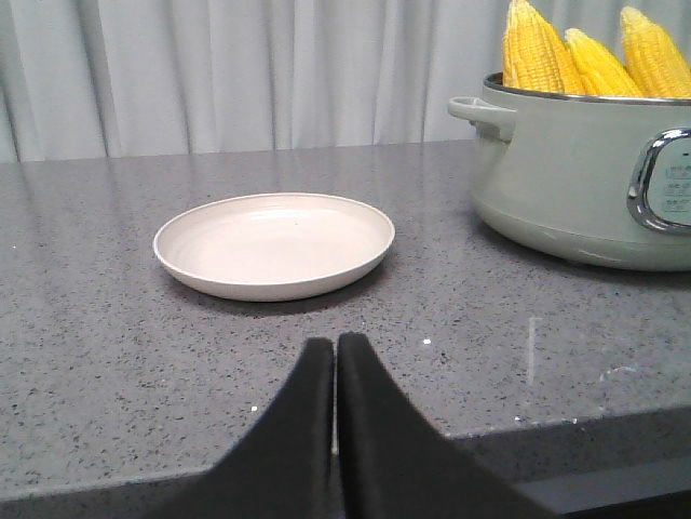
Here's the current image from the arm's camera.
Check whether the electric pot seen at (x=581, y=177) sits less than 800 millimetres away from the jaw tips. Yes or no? yes
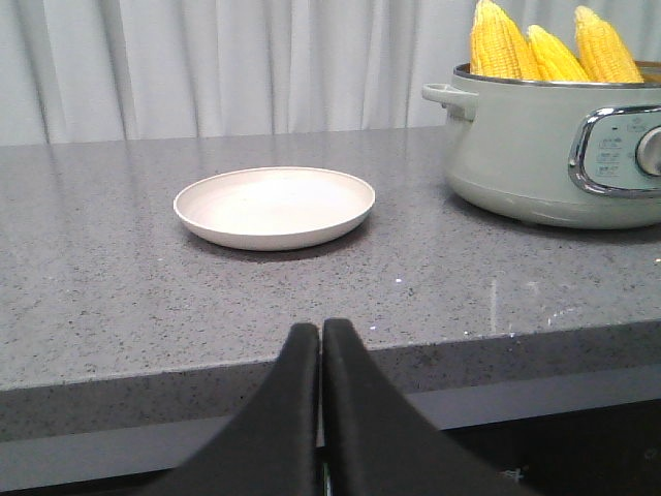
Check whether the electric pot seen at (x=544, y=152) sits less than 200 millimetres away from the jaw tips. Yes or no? no
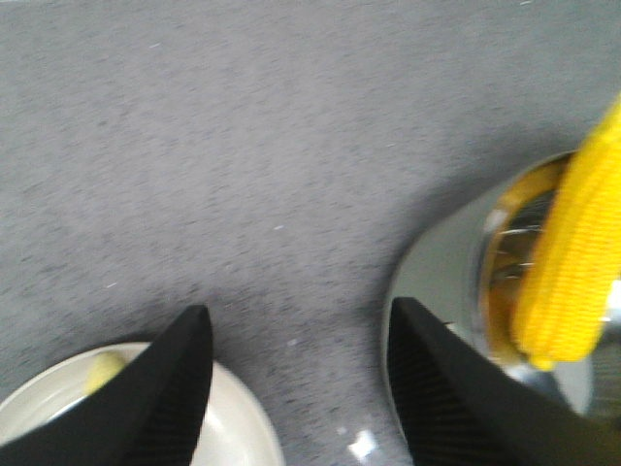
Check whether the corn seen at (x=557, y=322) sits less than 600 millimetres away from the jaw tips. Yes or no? yes
